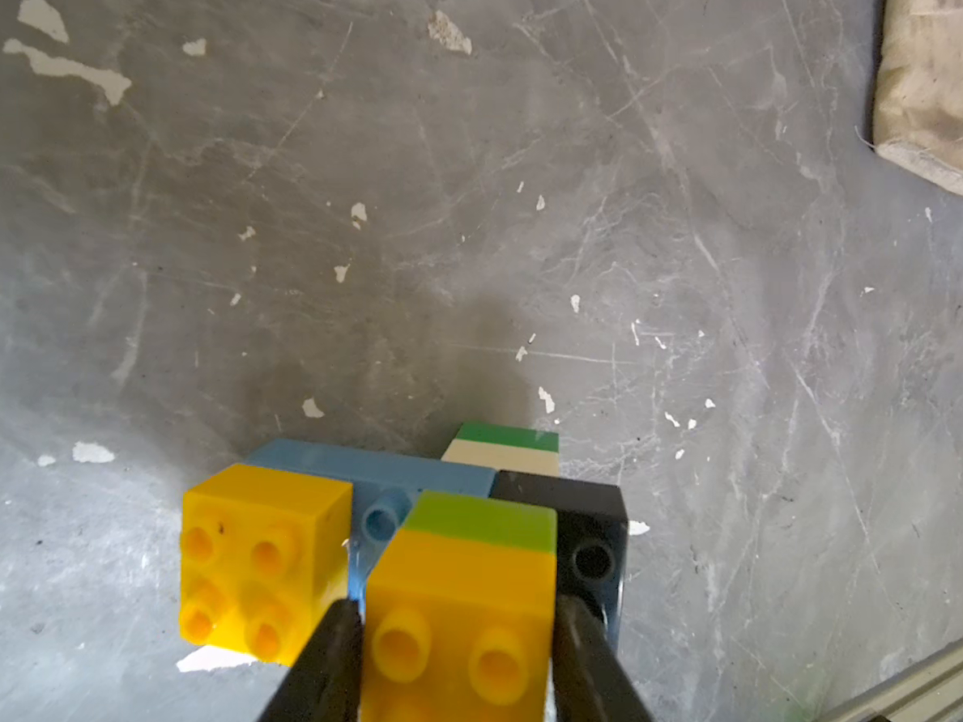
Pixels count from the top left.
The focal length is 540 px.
wrist-cam fingertip alignment to the yellow brick at [266, 521] ... 0.038 metres to the left / 0.005 metres up.
gripper approach offset of the yellow brick at [266, 521] ... 0.017 metres.
